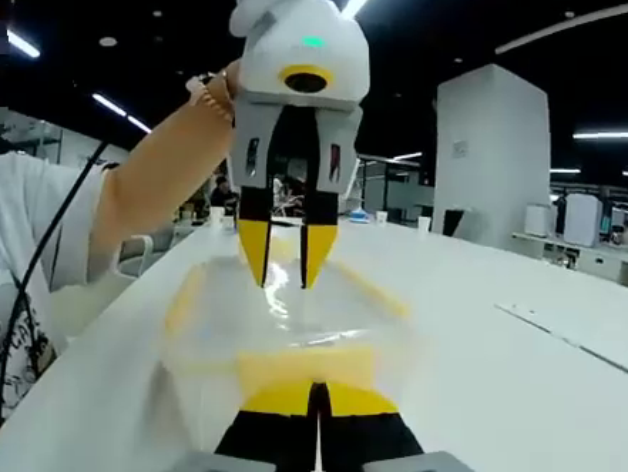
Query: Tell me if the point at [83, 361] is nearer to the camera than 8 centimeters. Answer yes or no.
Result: no
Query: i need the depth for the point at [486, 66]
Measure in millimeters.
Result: Roughly 2643 millimeters from the viewpoint.
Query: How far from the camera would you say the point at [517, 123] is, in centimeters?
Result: Around 266.4 centimeters.
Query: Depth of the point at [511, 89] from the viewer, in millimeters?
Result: 2614 millimeters.
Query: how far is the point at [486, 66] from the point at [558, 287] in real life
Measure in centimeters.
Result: ~329.2 centimeters
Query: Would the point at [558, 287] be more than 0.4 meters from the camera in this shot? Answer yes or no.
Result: yes
